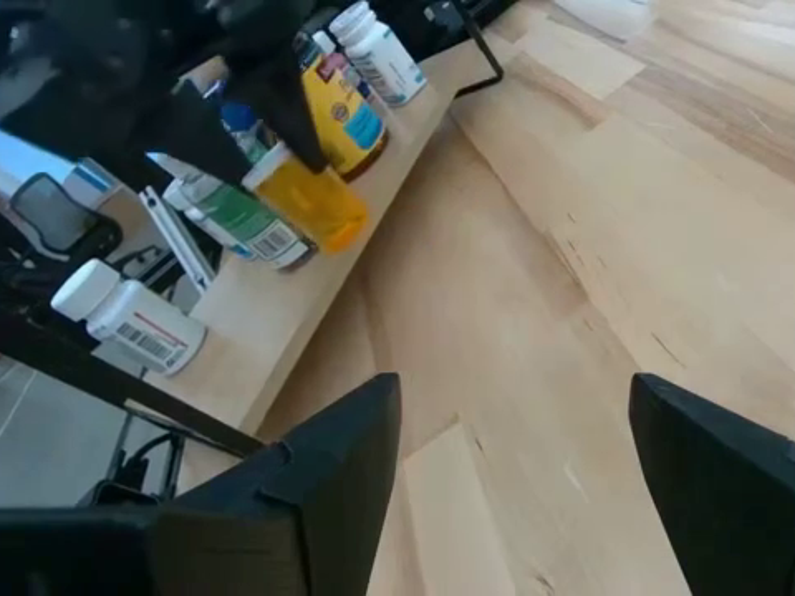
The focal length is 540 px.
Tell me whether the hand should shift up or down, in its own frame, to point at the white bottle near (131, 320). Down
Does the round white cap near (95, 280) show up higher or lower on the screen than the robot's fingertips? Higher
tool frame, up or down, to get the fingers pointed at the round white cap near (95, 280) Down
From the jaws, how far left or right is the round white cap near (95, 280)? Left: 27cm
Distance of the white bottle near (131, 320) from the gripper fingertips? 38cm
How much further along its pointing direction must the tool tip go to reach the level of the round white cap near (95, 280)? 26cm
